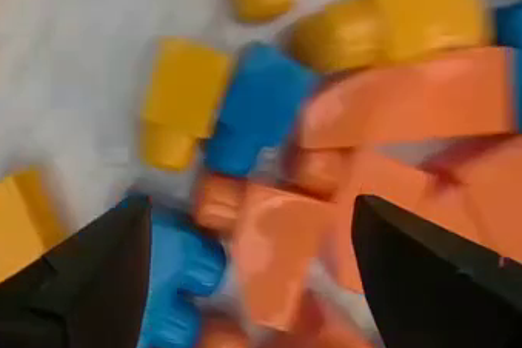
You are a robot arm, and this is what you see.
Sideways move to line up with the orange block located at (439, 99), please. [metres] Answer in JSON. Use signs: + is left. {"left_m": -0.097}
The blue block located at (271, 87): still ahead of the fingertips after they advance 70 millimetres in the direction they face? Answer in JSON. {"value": true}
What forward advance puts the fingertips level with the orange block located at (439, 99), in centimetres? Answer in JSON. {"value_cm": 11.9}
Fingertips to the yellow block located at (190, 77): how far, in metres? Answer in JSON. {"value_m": 0.118}
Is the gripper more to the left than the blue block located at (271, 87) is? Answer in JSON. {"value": true}
